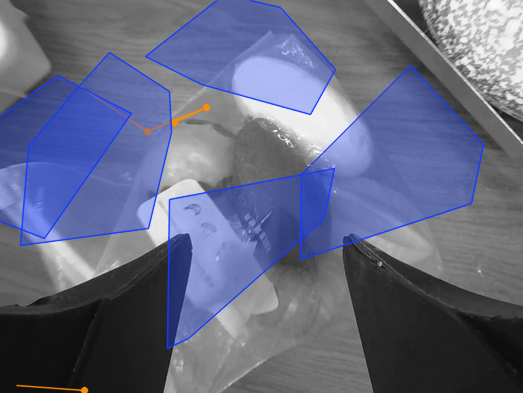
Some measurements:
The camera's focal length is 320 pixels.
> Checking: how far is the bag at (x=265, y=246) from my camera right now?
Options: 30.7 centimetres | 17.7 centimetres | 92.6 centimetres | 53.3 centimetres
17.7 centimetres
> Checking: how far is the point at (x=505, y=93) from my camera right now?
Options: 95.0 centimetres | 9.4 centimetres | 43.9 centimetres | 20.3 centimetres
20.3 centimetres
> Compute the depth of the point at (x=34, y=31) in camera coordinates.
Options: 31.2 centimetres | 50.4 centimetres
31.2 centimetres
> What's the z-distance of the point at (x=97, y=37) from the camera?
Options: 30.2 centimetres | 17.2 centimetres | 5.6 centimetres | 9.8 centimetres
30.2 centimetres
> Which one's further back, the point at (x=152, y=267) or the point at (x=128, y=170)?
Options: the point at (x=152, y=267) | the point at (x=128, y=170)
the point at (x=128, y=170)
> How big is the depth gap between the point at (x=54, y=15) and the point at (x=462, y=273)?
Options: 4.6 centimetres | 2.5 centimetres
4.6 centimetres
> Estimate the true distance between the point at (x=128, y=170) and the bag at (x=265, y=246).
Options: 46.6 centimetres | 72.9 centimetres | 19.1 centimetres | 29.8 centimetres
19.1 centimetres
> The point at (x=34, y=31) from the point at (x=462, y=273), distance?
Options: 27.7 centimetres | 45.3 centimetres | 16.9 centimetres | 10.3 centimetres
45.3 centimetres
